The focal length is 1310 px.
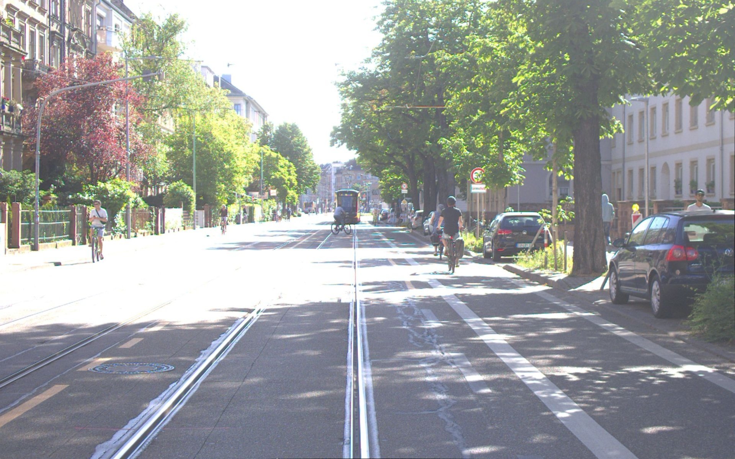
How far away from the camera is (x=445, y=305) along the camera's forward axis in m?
20.1

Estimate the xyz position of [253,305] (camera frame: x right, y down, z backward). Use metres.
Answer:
(-1.65, 1.20, -19.56)

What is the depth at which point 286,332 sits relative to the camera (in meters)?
15.4

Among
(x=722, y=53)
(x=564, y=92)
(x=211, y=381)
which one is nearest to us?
(x=211, y=381)

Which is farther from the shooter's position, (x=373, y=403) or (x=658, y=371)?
(x=658, y=371)

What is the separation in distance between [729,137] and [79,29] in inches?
1567

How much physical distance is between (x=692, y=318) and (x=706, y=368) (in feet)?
17.2

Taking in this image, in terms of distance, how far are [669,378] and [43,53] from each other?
62012mm

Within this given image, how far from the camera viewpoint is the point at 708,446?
28.3 ft

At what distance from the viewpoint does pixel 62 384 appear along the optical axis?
1081cm

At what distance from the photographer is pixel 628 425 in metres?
9.36

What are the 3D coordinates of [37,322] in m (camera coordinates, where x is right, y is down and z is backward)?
(-4.18, 1.24, -16.73)

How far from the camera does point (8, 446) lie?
26.8 feet

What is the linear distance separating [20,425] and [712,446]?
4.65 meters

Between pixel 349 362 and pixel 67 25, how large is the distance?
6600 cm

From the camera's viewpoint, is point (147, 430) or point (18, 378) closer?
point (147, 430)

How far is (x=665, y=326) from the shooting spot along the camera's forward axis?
17079 mm

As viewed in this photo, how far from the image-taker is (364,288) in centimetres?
2449

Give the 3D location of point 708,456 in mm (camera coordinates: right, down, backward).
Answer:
(2145, 1441, -8189)

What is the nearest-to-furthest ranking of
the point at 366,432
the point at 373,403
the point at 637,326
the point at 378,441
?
1. the point at 378,441
2. the point at 366,432
3. the point at 373,403
4. the point at 637,326

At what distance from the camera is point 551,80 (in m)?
26.5

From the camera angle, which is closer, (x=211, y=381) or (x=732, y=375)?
(x=211, y=381)

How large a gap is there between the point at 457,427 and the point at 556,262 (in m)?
23.1
